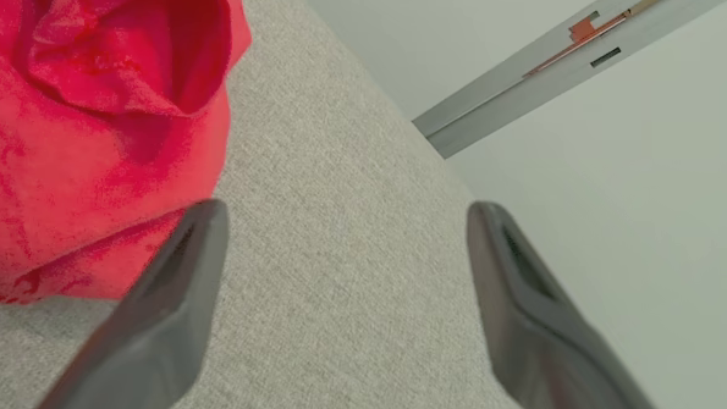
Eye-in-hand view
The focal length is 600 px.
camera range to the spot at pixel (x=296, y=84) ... 0.324 m
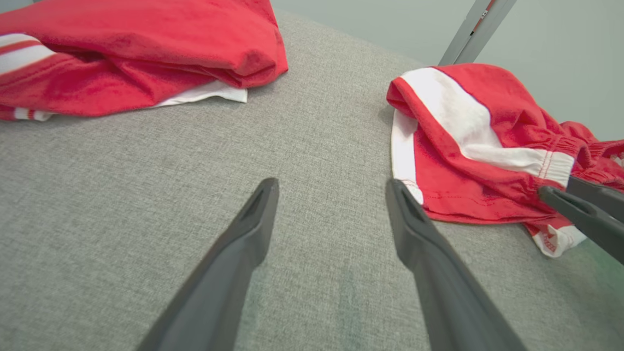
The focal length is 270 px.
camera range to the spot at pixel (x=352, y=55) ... 0.307 m
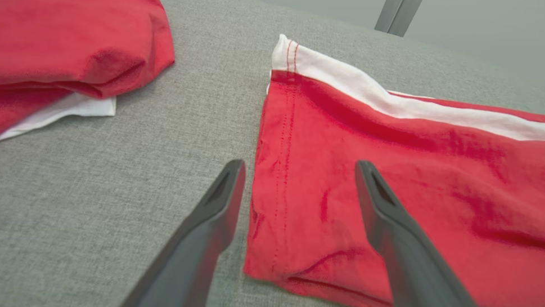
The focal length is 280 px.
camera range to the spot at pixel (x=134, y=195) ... 0.139 m
